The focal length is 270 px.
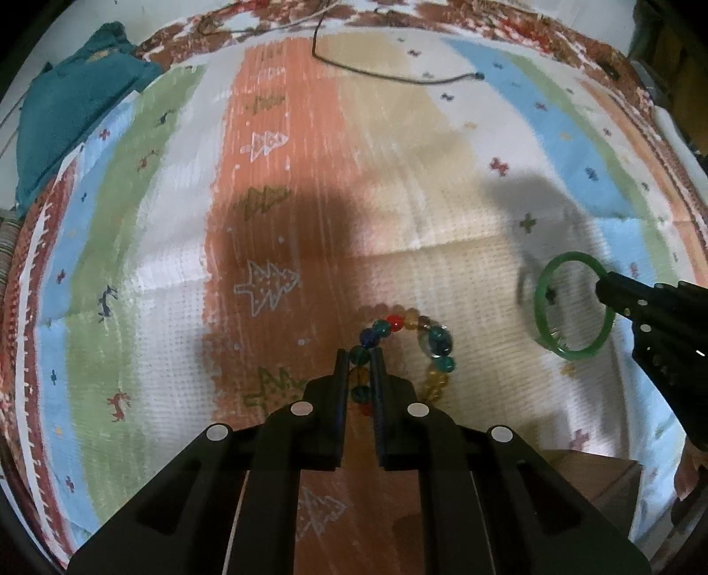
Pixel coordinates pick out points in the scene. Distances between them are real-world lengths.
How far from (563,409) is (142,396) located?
0.943ft

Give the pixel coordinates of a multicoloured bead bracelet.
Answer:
[438, 341]

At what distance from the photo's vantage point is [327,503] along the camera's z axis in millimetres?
115

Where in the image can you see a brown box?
(593, 482)

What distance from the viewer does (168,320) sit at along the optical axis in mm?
147

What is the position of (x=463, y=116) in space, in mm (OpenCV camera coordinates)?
(103, -173, 212)

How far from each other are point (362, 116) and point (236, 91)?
159mm

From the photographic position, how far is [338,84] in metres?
0.225

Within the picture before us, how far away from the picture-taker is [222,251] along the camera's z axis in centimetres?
16.2

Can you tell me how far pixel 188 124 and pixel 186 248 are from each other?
0.556 feet

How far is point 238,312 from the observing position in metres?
0.152

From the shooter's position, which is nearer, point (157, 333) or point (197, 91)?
point (157, 333)

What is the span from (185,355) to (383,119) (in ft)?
0.790

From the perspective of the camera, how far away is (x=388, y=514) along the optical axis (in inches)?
4.55

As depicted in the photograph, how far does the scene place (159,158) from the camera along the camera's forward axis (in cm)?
19.6

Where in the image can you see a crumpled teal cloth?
[75,102]

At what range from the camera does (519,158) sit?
0.641 ft

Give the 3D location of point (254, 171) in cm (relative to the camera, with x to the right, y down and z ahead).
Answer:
(-8.1, -9.3, 18.6)

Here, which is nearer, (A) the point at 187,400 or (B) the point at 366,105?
(A) the point at 187,400

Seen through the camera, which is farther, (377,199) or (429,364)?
(377,199)
